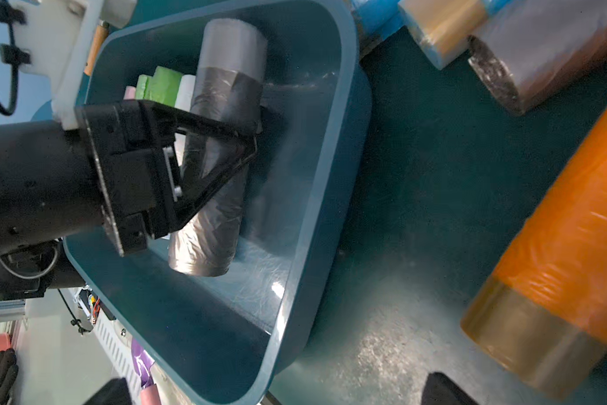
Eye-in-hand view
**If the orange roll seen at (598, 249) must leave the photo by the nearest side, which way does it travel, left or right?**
Right

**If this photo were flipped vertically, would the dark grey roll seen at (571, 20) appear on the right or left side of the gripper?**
Right

